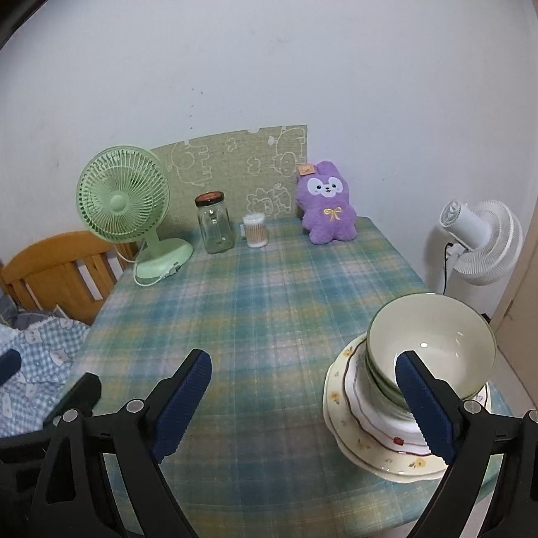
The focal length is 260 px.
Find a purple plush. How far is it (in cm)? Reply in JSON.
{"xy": [330, 207], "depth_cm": 58.5}
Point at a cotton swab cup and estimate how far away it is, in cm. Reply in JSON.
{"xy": [256, 231], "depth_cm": 58.6}
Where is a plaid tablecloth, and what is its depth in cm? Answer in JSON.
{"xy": [263, 315], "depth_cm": 42.6}
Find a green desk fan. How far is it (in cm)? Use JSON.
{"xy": [127, 207], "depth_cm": 39.1}
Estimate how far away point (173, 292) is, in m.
0.485
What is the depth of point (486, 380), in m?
0.159
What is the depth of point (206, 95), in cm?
47.7
